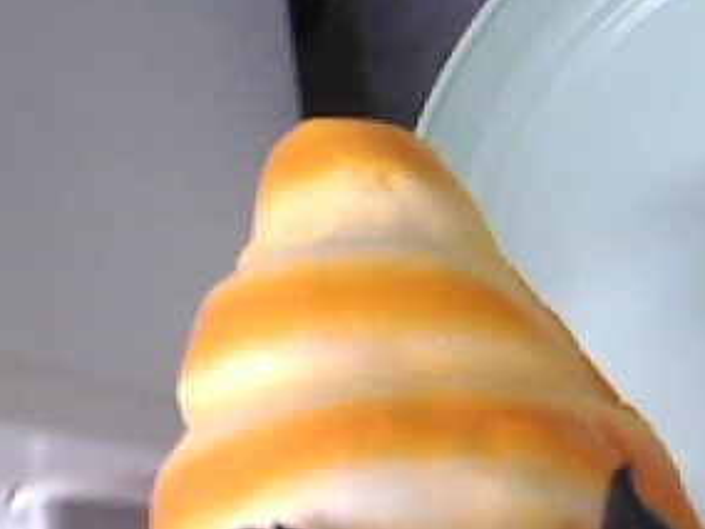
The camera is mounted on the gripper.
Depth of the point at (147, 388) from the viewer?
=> 25.2cm
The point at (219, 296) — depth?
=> 12.8cm
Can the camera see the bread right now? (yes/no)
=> yes
